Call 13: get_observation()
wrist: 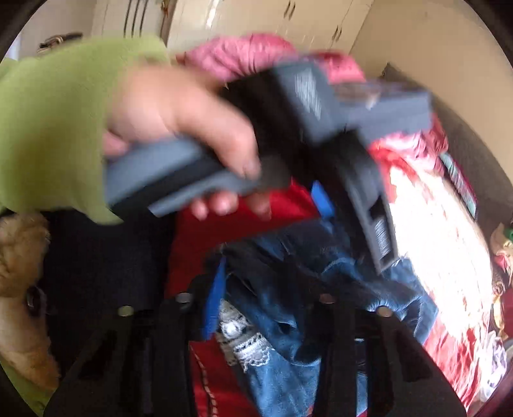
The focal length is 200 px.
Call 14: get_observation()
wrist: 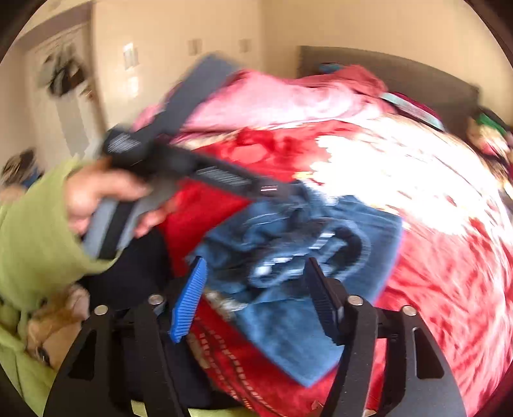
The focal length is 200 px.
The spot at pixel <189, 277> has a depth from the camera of 9cm.
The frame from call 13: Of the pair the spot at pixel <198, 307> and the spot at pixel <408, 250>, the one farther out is the spot at pixel <408, 250>.
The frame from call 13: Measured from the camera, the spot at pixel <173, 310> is 6cm away.
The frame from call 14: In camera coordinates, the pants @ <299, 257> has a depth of 19cm.
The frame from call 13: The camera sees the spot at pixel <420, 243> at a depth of 24cm.
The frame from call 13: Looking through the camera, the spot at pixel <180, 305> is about 6cm away.
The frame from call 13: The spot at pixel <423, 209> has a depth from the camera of 32cm.
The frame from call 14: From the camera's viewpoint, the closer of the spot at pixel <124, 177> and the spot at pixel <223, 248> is the spot at pixel <124, 177>.
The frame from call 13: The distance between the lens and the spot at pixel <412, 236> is 25cm.
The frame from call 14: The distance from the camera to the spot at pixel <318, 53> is 173cm.
